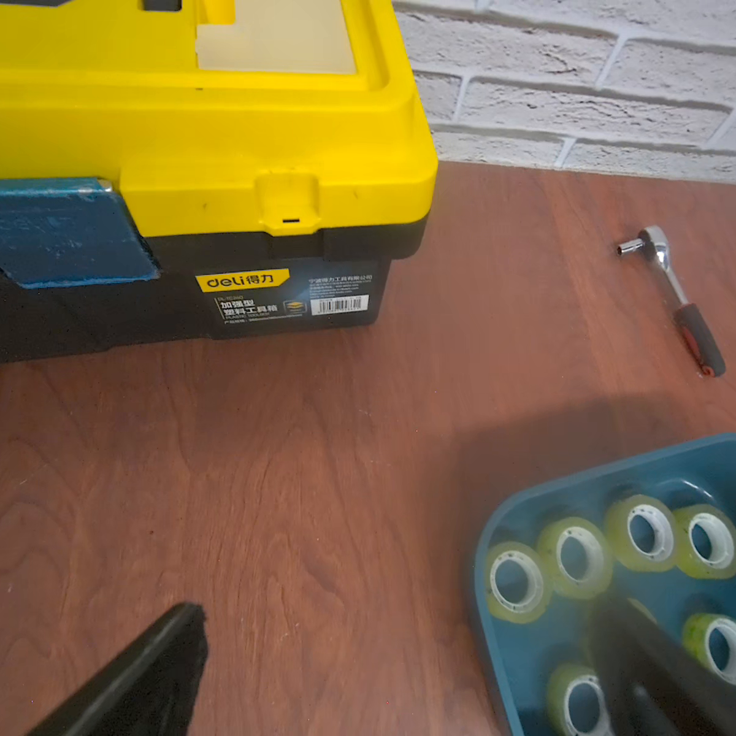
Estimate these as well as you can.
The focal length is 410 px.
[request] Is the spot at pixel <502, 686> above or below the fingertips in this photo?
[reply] below
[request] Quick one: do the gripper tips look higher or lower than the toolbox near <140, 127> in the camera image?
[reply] lower
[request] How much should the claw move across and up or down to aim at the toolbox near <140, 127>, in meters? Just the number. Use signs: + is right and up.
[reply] -0.104, +0.097
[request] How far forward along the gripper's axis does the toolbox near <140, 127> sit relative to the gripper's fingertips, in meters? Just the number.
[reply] 0.126
